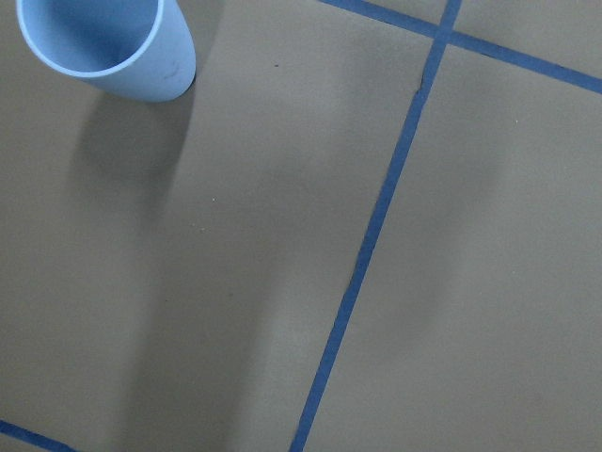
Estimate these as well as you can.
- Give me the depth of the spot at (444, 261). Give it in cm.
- 32.5 centimeters
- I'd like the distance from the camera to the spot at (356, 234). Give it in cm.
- 32.7 centimeters
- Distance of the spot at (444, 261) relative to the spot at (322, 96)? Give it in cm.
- 15.3 centimeters
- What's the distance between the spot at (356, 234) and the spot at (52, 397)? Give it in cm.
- 27.0 centimeters
